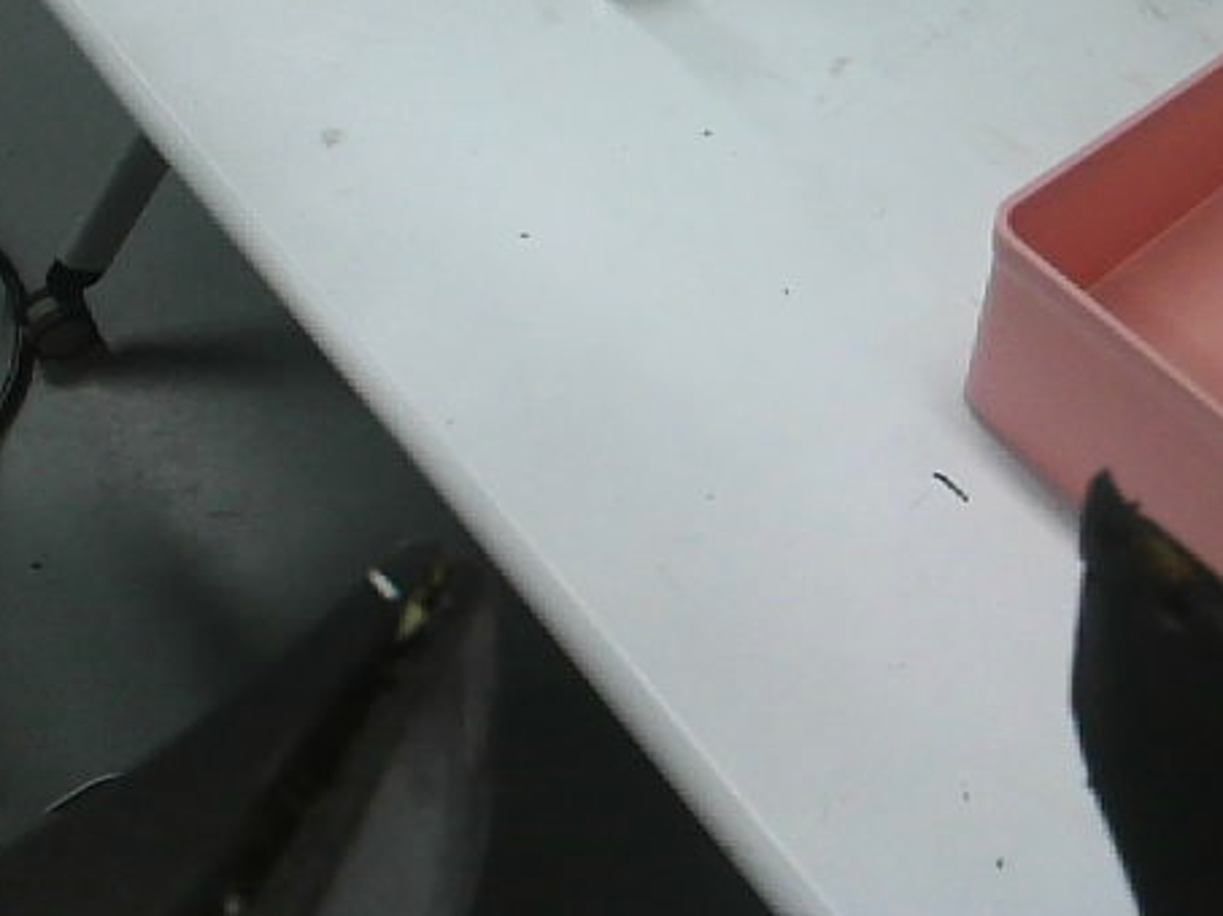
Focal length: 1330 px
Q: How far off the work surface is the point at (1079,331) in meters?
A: Around 0.091 meters
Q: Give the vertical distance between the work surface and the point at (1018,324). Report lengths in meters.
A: Around 0.071 meters
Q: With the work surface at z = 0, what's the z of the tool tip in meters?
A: Around 0.312 meters
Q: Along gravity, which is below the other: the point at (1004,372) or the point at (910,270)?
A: The point at (910,270)
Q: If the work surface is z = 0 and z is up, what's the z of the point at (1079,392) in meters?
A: Around 0.064 meters
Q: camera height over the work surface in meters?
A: Around 0.423 meters
